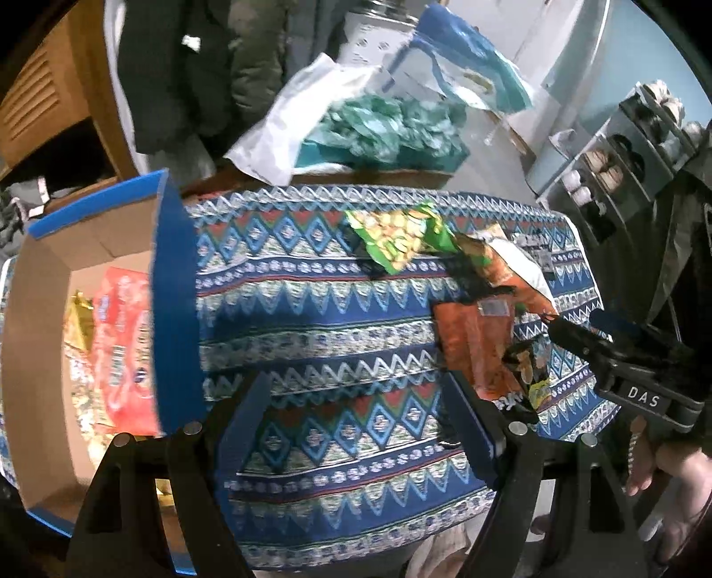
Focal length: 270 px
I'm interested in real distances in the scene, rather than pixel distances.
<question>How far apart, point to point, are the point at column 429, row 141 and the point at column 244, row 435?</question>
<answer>Roughly 45.8 cm in a straight line.</answer>
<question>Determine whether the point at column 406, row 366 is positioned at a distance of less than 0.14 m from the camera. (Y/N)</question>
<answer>N</answer>
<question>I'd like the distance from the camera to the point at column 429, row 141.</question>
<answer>38.1 cm or so.</answer>
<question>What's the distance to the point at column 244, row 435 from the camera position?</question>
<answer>The depth is 8.0 cm.</answer>
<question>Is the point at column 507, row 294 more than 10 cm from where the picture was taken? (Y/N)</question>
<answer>Y</answer>
